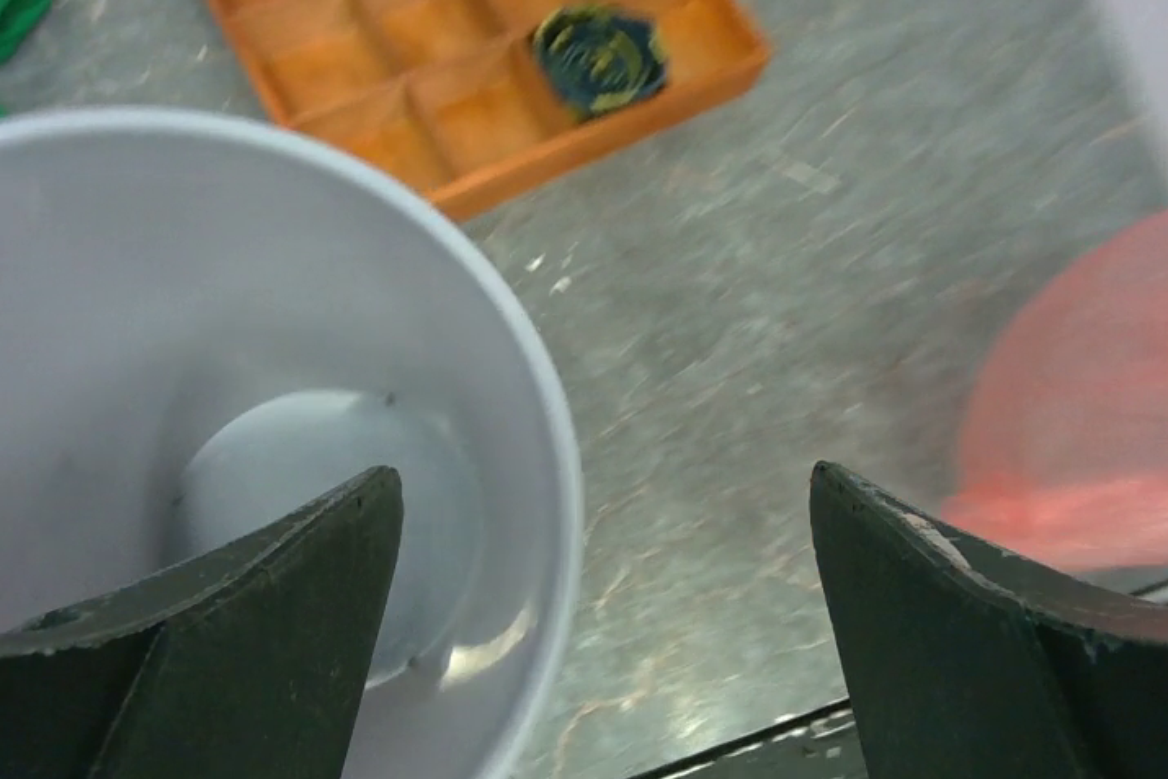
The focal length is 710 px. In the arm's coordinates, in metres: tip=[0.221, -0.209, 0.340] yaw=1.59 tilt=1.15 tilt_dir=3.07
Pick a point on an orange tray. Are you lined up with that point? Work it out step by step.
Orange tray: pixel (405, 80)
Spot straight below the gripper: (563, 509)
Error right in the image ≈ -0.081 m
Error up in the image ≈ 0.305 m
Image right, in the arm's axes = (cos(yaw), sin(yaw)) = (cos(1.59), sin(1.59)) = (-0.019, 1.000)
Image up, in the arm's axes = (-sin(yaw), cos(yaw)) = (-1.000, -0.019)
Move = error right * image right + error up * image up = -0.081 * (-0.019, 1.000) + 0.305 * (-1.000, -0.019) = (-0.303, -0.087) m
Goal = tip + move = (0.221, -0.209) + (-0.303, -0.087) = (-0.082, -0.296) m
Distance to move = sqrt((-0.303)^2 + (-0.087)^2) = 0.315 m
Lined up (within 0.02 m)? 0.315 >= 0.02, so no
